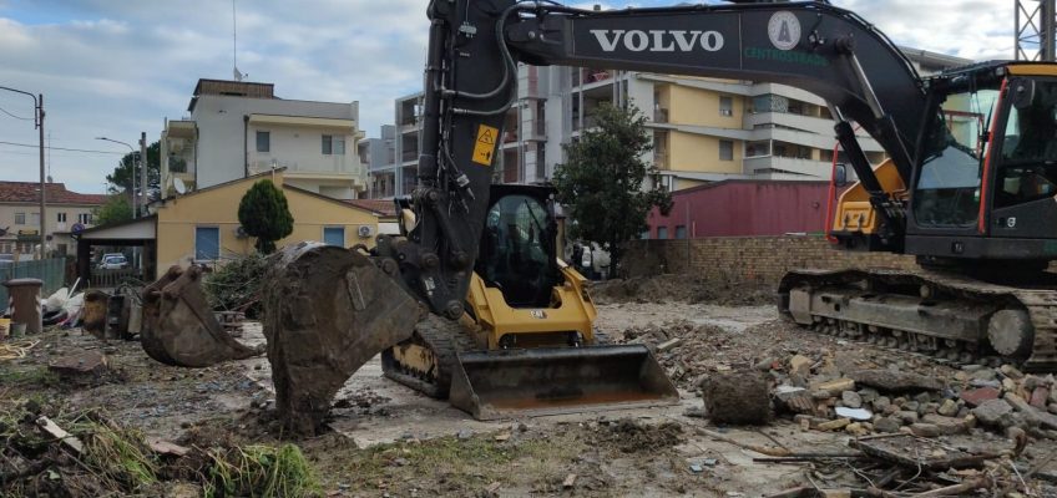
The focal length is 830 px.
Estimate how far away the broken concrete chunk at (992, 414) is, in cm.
649.6
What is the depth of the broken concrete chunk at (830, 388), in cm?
720.7
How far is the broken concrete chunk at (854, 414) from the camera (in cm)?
675.0
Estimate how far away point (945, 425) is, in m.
6.375
